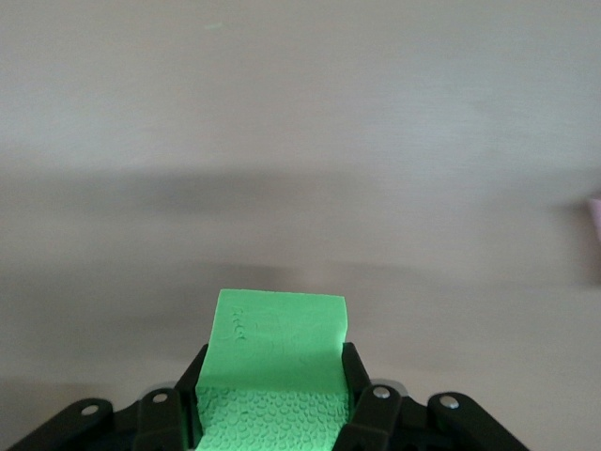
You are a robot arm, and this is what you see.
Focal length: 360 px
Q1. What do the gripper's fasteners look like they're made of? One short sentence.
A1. They look like silver-coloured metal.

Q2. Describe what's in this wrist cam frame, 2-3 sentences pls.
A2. A black two-finger gripper at the bottom of the frame is holding a bright green block with a bumpy texture on its near face. Behind it is a plain greyish surface with soft shadows and reflections. A bit of something pink is just visible at the right edge.

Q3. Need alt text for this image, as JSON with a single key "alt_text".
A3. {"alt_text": "Black robot gripper holding a green block over a plain grey surface"}

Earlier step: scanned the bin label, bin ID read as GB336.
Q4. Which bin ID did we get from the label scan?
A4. GB336

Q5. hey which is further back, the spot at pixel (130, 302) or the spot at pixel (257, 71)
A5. the spot at pixel (130, 302)

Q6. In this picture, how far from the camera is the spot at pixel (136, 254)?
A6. 10.4 inches

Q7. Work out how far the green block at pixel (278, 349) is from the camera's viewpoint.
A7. 5.5 inches

